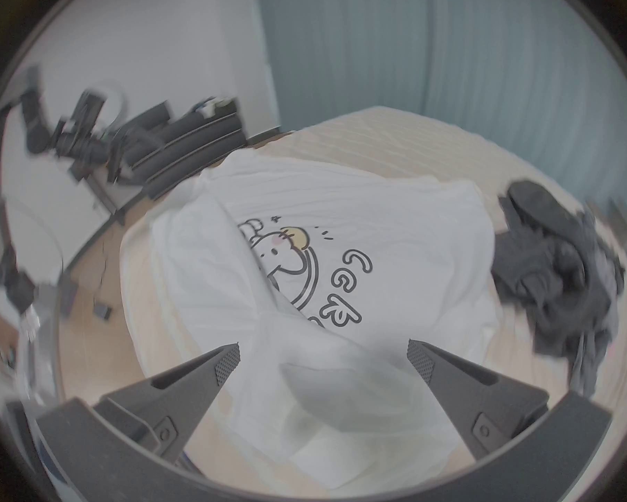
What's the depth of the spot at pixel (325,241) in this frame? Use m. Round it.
Around 0.25 metres.
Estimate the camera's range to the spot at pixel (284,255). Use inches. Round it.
Around 10 inches.
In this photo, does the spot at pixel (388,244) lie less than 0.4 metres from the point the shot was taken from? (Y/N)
Y.
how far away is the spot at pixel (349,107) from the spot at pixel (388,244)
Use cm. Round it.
Around 167 centimetres.
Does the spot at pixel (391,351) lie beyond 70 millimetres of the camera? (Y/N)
Y.
